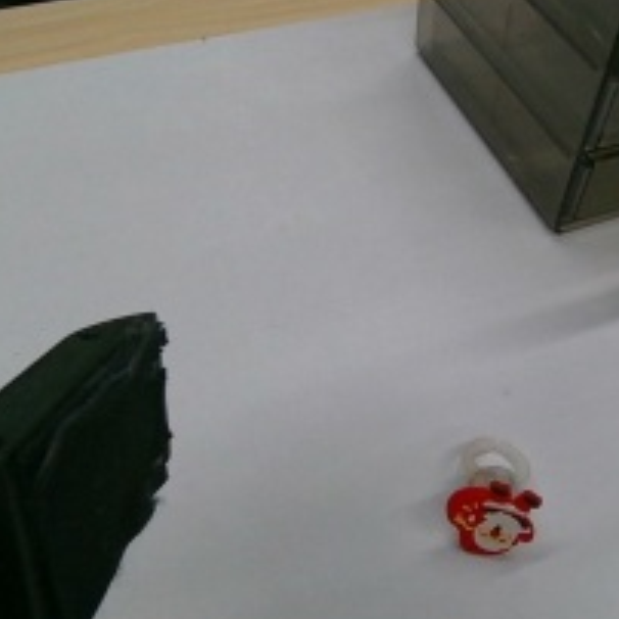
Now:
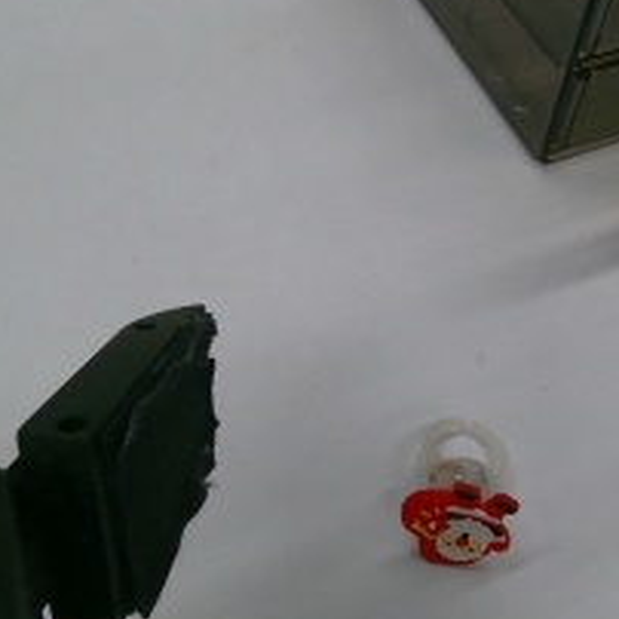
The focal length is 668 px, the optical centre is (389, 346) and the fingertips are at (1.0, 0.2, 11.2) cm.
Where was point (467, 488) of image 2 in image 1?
[500, 486]
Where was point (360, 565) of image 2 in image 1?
[408, 554]
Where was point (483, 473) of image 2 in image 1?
[511, 478]
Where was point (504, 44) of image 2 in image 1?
[520, 134]
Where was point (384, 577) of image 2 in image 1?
[426, 567]
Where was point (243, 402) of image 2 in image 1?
[280, 431]
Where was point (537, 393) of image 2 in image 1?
[556, 418]
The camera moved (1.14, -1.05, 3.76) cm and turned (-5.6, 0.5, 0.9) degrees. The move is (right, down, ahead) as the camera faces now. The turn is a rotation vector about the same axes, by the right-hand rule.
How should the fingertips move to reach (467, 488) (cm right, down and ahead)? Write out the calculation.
In image 1: (500, 486)
Lens distortion: small
Corrected for the turn = (500, 486) rotated by (5.6, -0.5, -0.9) degrees = (494, 417)
Disparity in y = 417 - 488 = -71 px
Pixels from centre = 417 - 346 = 71 px
Depth = (focal length * move down - pixels from centre * move ahead) / disparity = (668 * (-1.05) - 71 * 3.76) / (-71) = (-701.4 - 266.96) / (-71) = -968.36 / (-71) = 13.6 cm
Right of the camera = (x - centre x) * depth / focal length = (467 - 389) * 13.6 / 668 = 1.6 cm
Down from the camera = (y - centre y) * depth / focal length = (488 - 346) * 13.6 / 668 = 2.9 cm
Offset = (right, down, depth) - fingertips = (1.6, 2.9, 13.6) - (1.0, 0.2, 11.2) = (0.6, 2.7, 2.4) cm
Between the fingers? no
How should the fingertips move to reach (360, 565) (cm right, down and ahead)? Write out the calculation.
In image 1: (408, 554)
Lens distortion: small
Corrected for the turn = (408, 554) rotated by (5.6, -0.5, -0.9) degrees = (404, 484)
Disparity in y = 484 - 565 = -81 px
Pixels from centre = 484 - 346 = 138 px
Depth = (focal length * move down - pixels from centre * move ahead) / disparity = (668 * (-1.05) - 138 * 3.76) / (-81) = (-701.4 - 518.88) / (-81) = -1220.28 / (-81) = 15.1 cm
Right of the camera = (x - centre x) * depth / focal length = (360 - 389) * 15.1 / 668 = -0.7 cm
Down from the camera = (y - centre y) * depth / focal length = (565 - 346) * 15.1 / 668 = 5.0 cm
Offset = (right, down, depth) - fingertips = (-0.7, 5.0, 15.1) - (1.0, 0.2, 11.2) = (-1.7, 4.8, 3.9) cm
Between the fingers? no
